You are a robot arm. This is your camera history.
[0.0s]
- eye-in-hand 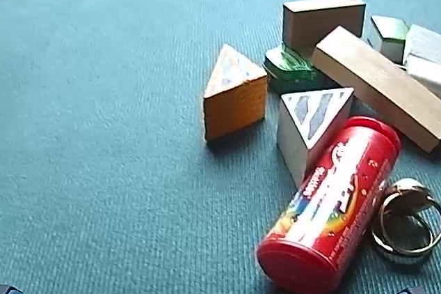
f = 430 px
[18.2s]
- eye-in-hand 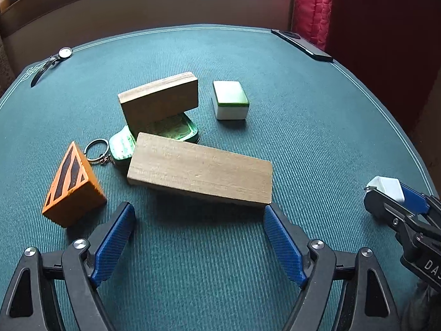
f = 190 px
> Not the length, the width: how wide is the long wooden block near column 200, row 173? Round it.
0.03 m
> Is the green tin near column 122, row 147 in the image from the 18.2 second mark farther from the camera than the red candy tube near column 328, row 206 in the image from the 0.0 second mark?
no
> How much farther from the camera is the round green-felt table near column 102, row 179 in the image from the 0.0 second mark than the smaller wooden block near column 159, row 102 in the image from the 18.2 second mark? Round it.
0.08 m
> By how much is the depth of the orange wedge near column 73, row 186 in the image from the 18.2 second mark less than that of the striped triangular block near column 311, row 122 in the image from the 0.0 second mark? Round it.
0.10 m
